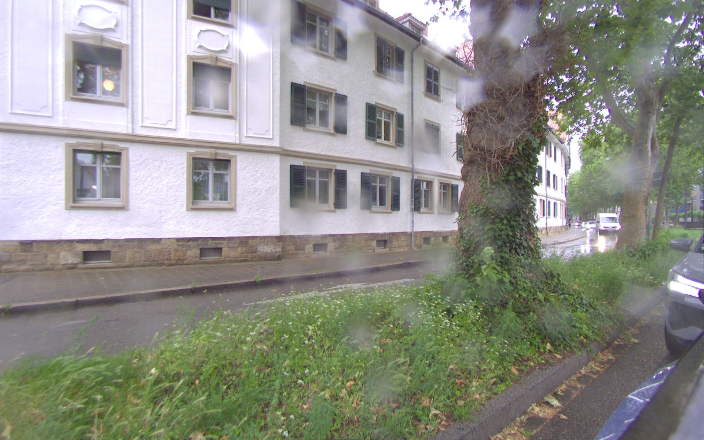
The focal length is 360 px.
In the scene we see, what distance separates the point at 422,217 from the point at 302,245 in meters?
7.33

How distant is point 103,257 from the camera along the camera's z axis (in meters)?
10.8

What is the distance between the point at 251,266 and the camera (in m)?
11.2

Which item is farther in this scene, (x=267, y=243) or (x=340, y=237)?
(x=340, y=237)

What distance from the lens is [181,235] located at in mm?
11552

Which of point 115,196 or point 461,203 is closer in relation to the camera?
point 461,203

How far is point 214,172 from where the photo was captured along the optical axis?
12484mm

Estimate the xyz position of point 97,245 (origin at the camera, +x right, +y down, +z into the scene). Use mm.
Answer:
(-7245, 814, 10555)

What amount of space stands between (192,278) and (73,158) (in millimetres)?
5249

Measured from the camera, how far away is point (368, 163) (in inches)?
615

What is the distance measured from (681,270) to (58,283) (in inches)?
441

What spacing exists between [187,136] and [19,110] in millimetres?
4198

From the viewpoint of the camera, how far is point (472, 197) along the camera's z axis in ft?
16.2

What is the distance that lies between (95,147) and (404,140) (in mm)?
12138

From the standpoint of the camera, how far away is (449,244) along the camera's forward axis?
4908 millimetres

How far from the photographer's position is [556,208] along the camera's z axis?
3871 cm

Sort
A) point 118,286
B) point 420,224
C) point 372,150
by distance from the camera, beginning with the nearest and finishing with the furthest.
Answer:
point 118,286 → point 372,150 → point 420,224

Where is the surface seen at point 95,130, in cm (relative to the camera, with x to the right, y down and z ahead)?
(-727, -237, 1052)

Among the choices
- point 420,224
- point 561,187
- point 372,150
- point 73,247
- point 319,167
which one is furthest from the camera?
point 561,187

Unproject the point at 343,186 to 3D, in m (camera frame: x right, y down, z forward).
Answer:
(-0.17, -1.16, 14.73)

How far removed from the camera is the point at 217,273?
32.3 ft

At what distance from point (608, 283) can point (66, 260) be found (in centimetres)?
1298

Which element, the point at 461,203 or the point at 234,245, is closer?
the point at 461,203
